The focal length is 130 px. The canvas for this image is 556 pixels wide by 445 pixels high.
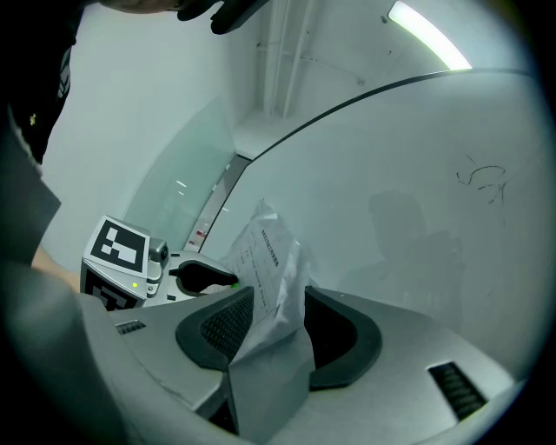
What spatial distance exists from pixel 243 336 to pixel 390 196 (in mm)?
163

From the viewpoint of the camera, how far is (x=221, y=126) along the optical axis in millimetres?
1199

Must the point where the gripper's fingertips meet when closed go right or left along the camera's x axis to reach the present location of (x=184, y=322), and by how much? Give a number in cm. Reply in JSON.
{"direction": "left", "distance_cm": 3.6}

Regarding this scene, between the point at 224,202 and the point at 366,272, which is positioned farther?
the point at 224,202

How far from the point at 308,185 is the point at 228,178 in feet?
6.085

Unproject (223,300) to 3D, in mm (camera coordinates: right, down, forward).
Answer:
(-34, 50, 72)

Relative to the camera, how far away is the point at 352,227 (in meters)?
0.108

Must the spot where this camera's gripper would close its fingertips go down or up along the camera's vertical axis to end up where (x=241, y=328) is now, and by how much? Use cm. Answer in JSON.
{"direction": "down", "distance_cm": 2.4}

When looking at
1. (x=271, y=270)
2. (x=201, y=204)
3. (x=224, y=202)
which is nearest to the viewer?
(x=271, y=270)

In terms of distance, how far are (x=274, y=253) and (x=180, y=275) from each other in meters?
0.135

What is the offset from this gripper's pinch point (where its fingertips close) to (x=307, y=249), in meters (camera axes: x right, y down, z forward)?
(0.037, -0.024, 0.025)

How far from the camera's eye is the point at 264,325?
0.115 meters

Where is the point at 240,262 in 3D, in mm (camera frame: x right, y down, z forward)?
(-68, 74, 222)

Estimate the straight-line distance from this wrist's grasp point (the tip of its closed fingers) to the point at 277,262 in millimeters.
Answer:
44

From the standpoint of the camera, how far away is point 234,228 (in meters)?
0.331

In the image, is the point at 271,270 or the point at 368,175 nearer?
the point at 368,175

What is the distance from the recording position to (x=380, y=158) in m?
0.112

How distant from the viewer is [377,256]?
81 mm

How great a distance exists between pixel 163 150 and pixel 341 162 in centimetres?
129.6

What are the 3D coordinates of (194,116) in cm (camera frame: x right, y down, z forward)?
(-81.3, -100.6, 94.0)

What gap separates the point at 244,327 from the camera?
8.1 centimetres

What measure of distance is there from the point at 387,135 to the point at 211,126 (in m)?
1.523

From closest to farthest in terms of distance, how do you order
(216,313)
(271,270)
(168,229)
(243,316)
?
1. (216,313)
2. (243,316)
3. (271,270)
4. (168,229)

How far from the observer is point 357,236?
0.100 m

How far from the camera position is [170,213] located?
3.455 ft

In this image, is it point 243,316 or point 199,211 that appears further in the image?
point 199,211

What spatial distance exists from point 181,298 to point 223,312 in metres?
0.105
